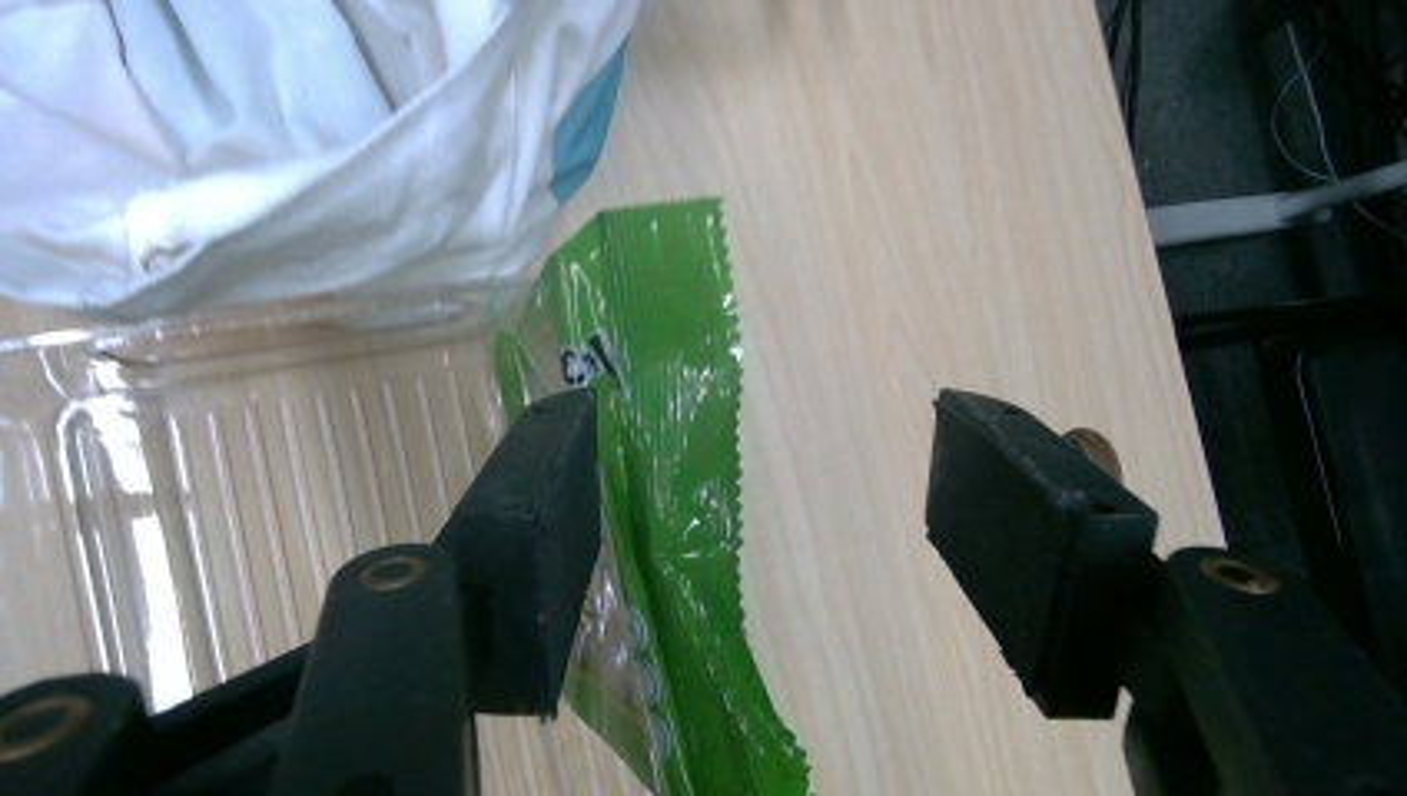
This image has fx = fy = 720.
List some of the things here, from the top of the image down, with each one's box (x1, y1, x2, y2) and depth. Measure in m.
1. white cloth: [0, 0, 637, 318], 0.198 m
2. green plastic packet: [498, 199, 810, 796], 0.125 m
3. clear plastic tray: [0, 292, 501, 710], 0.219 m

